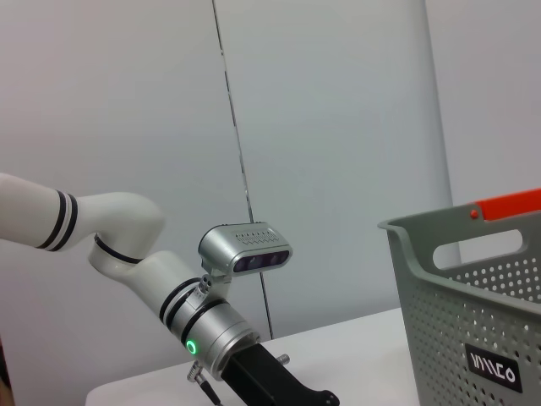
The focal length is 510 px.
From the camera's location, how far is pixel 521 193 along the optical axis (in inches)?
22.28

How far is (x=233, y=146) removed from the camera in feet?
2.776

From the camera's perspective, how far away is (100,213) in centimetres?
52.8

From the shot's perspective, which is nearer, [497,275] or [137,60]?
[497,275]

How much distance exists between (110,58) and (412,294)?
1.934ft

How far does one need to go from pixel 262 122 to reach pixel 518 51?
0.390 m

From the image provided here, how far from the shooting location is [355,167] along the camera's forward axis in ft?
2.920

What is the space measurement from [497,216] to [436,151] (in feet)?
1.217

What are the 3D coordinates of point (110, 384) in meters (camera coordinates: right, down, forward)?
(-0.238, 0.259, 0.742)

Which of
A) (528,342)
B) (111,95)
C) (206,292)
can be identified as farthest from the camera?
(111,95)

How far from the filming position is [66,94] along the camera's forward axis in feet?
2.586

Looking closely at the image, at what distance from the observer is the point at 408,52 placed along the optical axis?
0.890 metres

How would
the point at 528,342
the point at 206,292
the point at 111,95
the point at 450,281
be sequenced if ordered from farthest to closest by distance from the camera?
the point at 111,95
the point at 206,292
the point at 450,281
the point at 528,342

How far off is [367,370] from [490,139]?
401 millimetres

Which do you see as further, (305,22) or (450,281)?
(305,22)

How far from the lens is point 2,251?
0.774 metres

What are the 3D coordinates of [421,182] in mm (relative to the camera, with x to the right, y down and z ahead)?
(259, -39, 914)

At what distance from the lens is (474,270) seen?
0.556 meters

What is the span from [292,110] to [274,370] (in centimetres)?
49.0

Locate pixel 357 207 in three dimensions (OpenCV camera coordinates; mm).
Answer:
(142, 6, 896)

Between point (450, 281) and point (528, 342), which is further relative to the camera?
point (450, 281)

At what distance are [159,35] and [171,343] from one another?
1.615 feet

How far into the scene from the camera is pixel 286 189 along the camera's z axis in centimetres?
87.0
